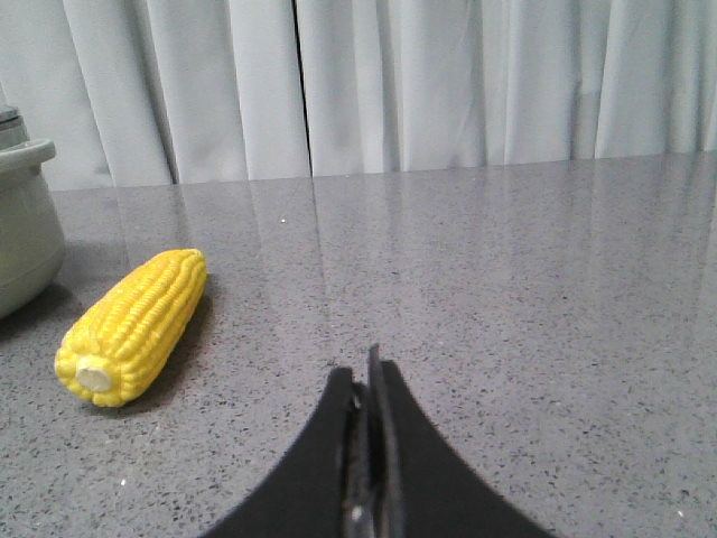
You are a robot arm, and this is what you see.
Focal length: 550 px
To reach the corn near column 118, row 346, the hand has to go left.
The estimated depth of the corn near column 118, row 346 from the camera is 27.8 centimeters.
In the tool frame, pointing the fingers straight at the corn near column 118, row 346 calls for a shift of 12.3 centimeters left and 6.9 centimeters down.
